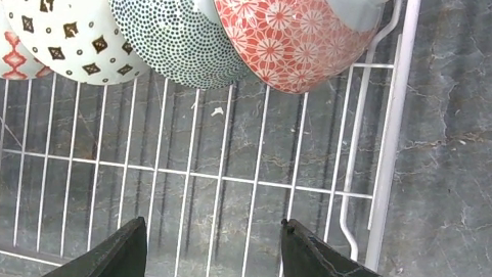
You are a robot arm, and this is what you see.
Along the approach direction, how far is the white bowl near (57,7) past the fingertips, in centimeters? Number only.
14.5

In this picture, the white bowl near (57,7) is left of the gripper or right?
left

